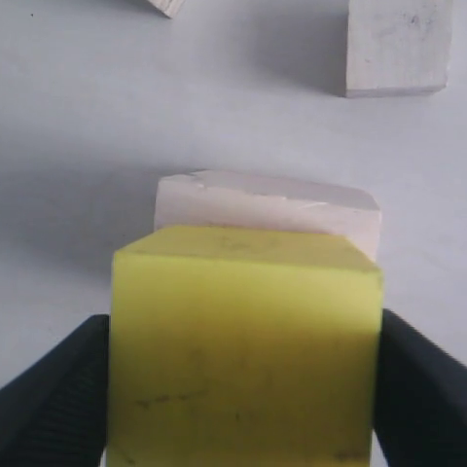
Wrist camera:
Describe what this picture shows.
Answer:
A yellow block sits between dark gripper fingers in front of a pale block, with other pale blocks partly visible on a light grey surface.
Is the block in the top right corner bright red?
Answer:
No, the block in the top right corner is a pale, whitish color.
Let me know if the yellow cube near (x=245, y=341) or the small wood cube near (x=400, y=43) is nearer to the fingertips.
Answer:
the yellow cube
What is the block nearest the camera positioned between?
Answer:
It is between the two dark gripper fingers.
